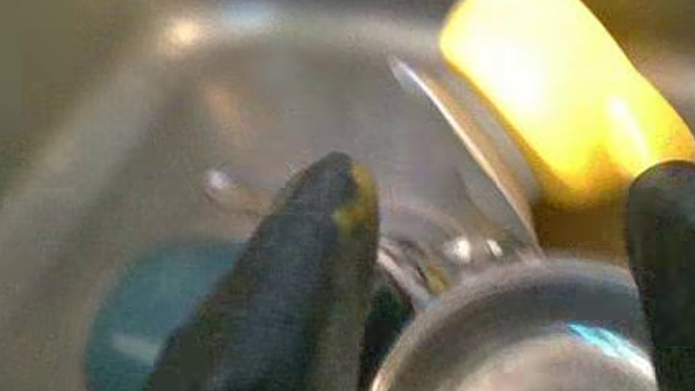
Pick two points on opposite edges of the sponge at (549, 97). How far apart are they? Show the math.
True span ≈ 4.7 cm
Edges: (507, 128), (619, 48)
Apparent span = √((619 − 507)² + (128 − 48)²) = 138 px
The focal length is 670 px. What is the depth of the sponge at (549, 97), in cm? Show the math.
Distance from the camera = focal length × true span / apparent span = 670 × 4.7 / 138 = 22.8 cm
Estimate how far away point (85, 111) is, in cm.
33.9
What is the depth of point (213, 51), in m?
0.371
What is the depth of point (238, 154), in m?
0.353
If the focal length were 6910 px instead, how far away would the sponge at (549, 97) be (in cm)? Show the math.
Distance from the camera = focal length × true span / apparent span = 6910 × 4.7 / 138 = 235.3 cm
